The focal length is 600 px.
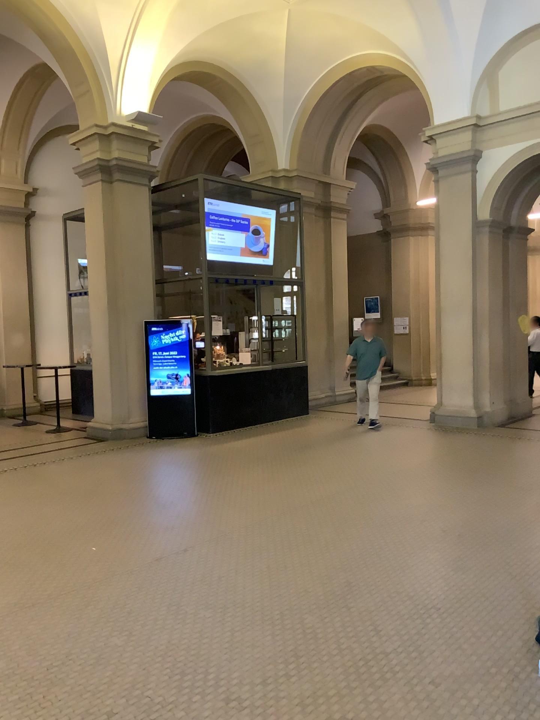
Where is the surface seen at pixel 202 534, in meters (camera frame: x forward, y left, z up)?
(4.71, 0.52, -1.43)

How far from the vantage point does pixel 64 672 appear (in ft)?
9.45

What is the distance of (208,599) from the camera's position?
11.8 feet

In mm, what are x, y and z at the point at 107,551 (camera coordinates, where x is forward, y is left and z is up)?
(4391, 1189, -1462)

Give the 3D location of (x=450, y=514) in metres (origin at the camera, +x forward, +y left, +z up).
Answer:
(4.98, -1.51, -1.35)

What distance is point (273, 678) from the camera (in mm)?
2781

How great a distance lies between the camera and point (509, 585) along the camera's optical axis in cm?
366

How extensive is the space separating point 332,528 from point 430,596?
1.31 meters

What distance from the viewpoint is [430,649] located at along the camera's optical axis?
9.78ft

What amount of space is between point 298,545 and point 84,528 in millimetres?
1771

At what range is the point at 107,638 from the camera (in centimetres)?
318

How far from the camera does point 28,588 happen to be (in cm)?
380

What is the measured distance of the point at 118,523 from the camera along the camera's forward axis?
196 inches

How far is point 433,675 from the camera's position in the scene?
277 centimetres
